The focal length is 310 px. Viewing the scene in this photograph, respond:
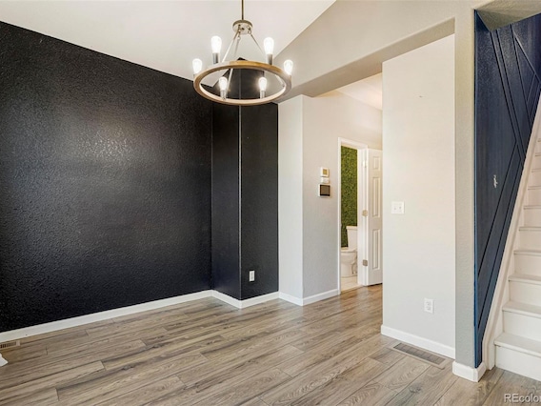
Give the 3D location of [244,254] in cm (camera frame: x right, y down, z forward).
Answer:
(-31, 62, 370)

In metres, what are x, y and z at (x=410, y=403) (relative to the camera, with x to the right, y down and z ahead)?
(0.86, 1.24, 1.96)

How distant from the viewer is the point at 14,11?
8.62ft

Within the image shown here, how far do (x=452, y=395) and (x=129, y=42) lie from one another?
405 centimetres

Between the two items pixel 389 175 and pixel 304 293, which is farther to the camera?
pixel 304 293

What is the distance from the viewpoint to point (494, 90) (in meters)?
2.59

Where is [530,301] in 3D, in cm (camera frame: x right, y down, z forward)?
(208, 79, 258)

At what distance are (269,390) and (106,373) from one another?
1.21m

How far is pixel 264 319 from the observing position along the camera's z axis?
331 cm

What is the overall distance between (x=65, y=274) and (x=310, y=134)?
3072 millimetres

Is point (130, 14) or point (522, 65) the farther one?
point (522, 65)

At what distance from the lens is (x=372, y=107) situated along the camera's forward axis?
4.86 meters

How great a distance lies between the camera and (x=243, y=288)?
3693 millimetres

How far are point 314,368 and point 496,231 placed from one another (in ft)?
5.98

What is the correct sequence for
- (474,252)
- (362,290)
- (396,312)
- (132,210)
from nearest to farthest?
(474,252) → (396,312) → (132,210) → (362,290)

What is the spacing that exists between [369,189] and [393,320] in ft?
7.49

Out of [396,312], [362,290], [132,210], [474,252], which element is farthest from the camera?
[362,290]

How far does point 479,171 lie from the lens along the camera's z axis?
2.26 m

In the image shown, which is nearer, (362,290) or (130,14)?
(130,14)

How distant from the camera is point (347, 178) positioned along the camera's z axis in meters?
6.29

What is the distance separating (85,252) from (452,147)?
3.48m

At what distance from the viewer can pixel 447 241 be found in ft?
8.28

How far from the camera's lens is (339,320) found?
330 centimetres
